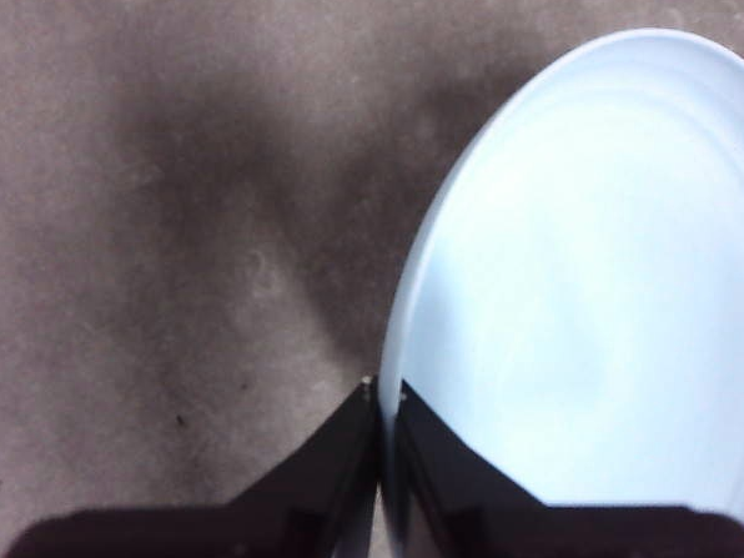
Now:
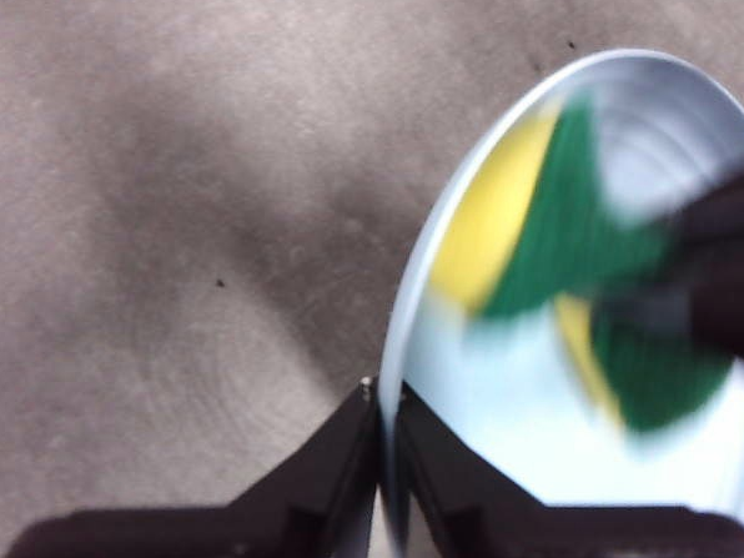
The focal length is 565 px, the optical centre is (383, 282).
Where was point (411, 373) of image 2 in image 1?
moved
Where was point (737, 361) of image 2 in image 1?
out of view
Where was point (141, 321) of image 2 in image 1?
hidden
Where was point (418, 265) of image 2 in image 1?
moved
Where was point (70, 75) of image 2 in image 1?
[387, 63]
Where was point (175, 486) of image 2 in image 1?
hidden
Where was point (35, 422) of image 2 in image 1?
[306, 365]
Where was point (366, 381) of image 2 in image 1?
on the gripper
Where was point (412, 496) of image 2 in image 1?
on the gripper
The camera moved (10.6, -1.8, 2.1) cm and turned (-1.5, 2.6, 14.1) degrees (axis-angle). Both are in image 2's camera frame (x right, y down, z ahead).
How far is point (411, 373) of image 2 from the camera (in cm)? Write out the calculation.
In image 1: it moved, so can't triangulate
Depth by eye ≈ 13.6 cm
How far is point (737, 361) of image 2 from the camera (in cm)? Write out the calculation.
In image 1: out of view, so can't triangulate
Depth by eye ≈ 13.5 cm
